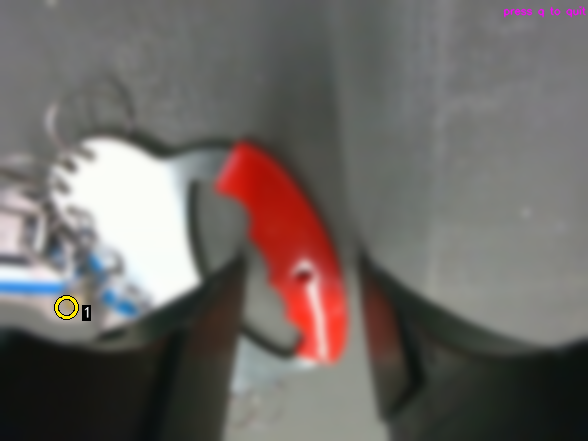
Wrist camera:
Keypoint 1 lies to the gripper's left.
